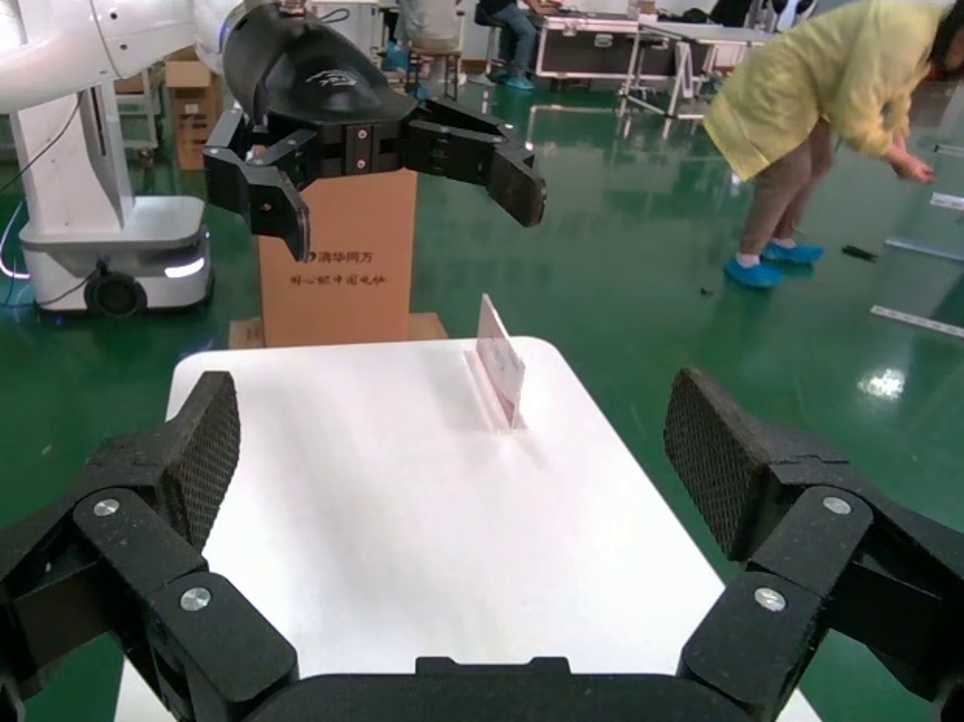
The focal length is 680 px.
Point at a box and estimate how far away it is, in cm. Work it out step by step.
Pixel: (333, 295)
Opposite edges: (260, 263), (412, 255)
Size in pixels = √((412 − 260)² + (263 − 255)²) = 152 px
True size ≈ 34.1 cm
Distance = focal length × true size ÷ size in pixels = 680 × 34.1 ÷ 152 = 152.6 cm
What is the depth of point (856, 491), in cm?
10.5
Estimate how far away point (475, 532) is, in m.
0.725
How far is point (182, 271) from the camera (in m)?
2.461
